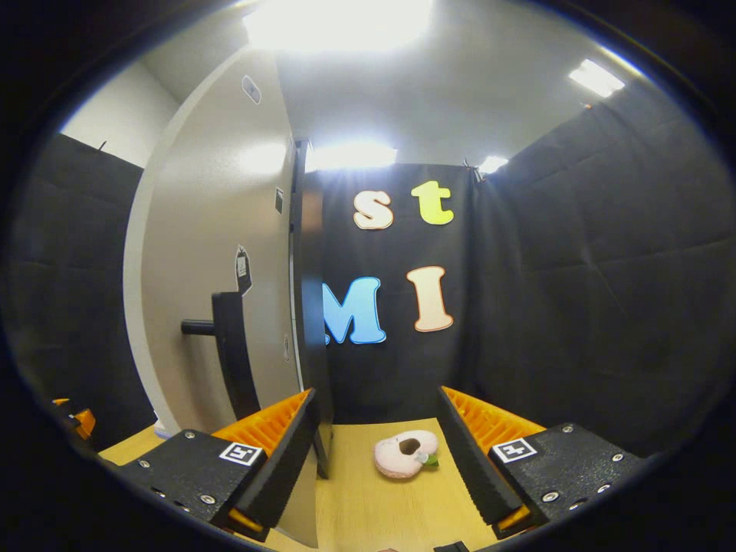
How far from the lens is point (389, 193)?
3.766ft

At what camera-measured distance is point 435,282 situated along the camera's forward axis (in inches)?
39.52

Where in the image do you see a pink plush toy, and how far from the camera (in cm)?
[407, 454], 43.6 cm

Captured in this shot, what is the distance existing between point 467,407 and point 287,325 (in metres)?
0.331

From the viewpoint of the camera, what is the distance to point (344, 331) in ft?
3.123

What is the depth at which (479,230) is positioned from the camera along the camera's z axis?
3.444 feet

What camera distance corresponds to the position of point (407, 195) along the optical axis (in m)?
1.146

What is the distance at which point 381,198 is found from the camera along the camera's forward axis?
44.78 inches

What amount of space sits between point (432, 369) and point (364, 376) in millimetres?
276

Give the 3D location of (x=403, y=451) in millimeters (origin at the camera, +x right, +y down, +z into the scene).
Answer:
(82, 481, 446)

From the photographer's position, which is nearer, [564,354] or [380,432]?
[564,354]

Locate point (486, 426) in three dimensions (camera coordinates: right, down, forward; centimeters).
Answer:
(5.5, 8.0, 8.5)

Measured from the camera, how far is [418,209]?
3.674 ft

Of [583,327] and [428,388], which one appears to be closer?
[583,327]

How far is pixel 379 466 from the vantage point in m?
0.409

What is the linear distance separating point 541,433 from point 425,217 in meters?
1.134

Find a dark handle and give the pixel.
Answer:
(230, 352)

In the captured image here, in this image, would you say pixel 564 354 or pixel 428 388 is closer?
pixel 564 354

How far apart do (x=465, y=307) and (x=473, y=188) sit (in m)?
0.733
